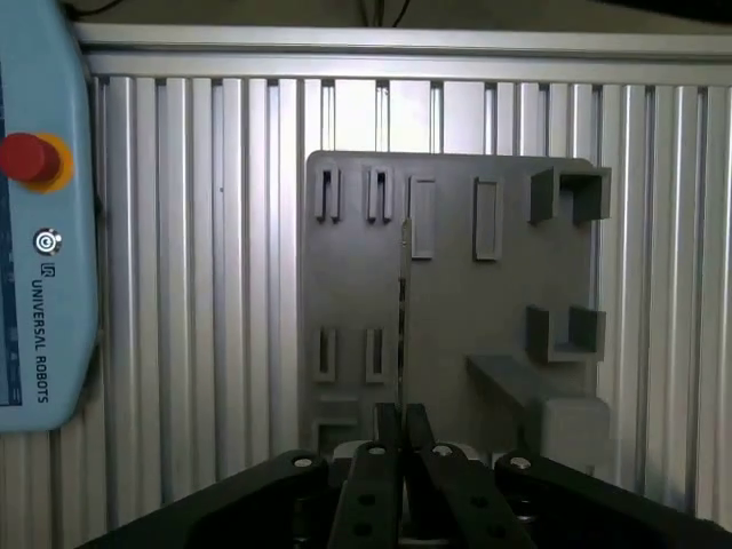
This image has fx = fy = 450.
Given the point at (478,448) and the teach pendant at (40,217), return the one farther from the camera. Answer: The point at (478,448).
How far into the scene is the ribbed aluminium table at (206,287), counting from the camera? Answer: 12.8 inches.
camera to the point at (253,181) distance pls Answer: 12.8 inches.
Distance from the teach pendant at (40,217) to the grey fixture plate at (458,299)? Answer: 11.0 inches.
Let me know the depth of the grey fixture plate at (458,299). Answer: 12.8 inches.
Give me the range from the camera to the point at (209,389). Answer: 12.9 inches.
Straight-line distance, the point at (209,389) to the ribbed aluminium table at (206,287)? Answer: 2.9 inches.
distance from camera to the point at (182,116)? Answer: 12.7 inches.
